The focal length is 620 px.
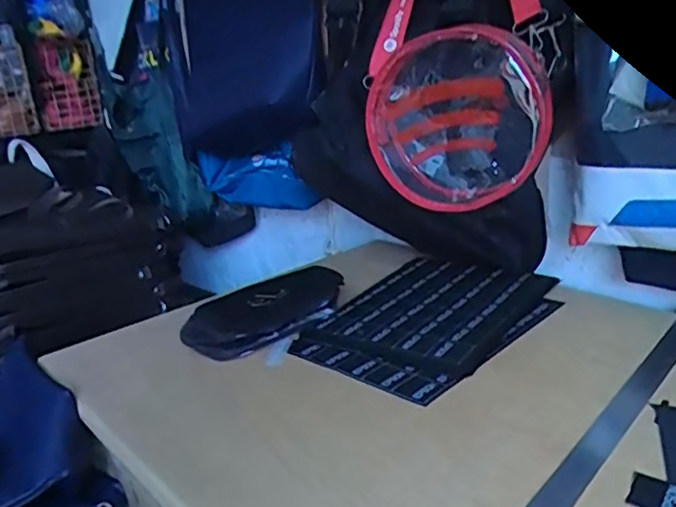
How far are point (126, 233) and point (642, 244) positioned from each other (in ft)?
2.60

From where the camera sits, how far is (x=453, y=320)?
0.75m

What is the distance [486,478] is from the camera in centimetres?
48.2

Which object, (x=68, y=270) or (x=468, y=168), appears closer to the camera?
(x=468, y=168)

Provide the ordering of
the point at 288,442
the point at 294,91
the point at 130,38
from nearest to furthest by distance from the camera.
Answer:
the point at 288,442 → the point at 294,91 → the point at 130,38

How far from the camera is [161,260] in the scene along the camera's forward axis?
1124 mm

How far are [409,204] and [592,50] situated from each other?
29.3 cm

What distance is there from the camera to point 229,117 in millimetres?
1105

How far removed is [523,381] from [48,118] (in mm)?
1283

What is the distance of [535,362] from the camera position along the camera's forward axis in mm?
650

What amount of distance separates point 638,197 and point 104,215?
856 mm

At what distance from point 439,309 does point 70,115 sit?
1.18m

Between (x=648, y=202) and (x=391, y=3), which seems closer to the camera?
(x=648, y=202)

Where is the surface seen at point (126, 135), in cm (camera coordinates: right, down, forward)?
(-45.5, -25.5, 134.6)

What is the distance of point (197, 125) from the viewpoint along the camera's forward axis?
3.799 ft

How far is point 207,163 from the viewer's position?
1207 mm

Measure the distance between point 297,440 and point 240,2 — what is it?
0.88m

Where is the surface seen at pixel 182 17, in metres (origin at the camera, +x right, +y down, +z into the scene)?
(-0.278, -0.422, 1.118)

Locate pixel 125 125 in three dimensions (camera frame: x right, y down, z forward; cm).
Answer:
(-44.8, -27.0, 132.1)

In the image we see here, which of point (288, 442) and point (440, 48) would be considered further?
point (440, 48)

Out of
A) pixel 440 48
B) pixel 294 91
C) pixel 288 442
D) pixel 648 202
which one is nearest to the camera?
pixel 288 442

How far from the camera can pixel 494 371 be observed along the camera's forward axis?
643 millimetres

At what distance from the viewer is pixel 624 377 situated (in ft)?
2.00
